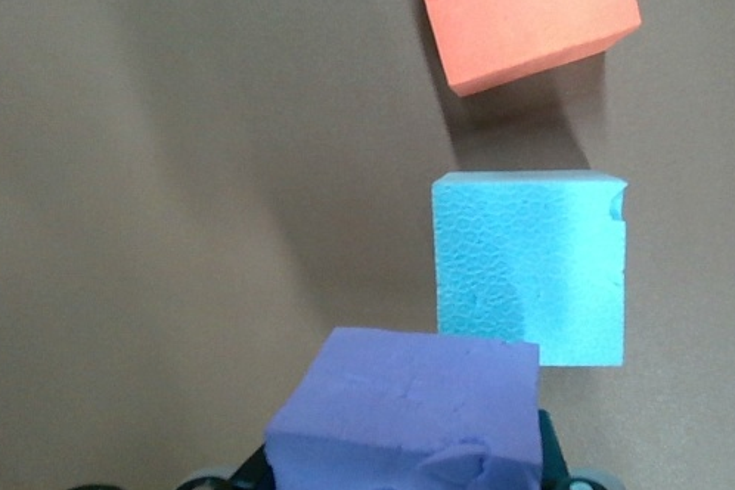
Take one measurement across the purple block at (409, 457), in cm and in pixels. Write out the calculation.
Physical size ≈ 5.8 cm
Opposite edges: (269, 457), (540, 457)
Size in the image = 540 - 269 = 271 px
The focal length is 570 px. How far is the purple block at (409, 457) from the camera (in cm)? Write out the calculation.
Distance = focal length · physical size / size in the image = 570 · 5.8 / 271 = 12.2 cm
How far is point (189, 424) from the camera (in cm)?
26.3
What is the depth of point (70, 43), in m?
0.237
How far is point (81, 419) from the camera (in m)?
0.267
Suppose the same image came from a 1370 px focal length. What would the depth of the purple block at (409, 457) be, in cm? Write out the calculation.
Distance = focal length · physical size / size in the image = 1370 · 5.8 / 271 = 29.3 cm
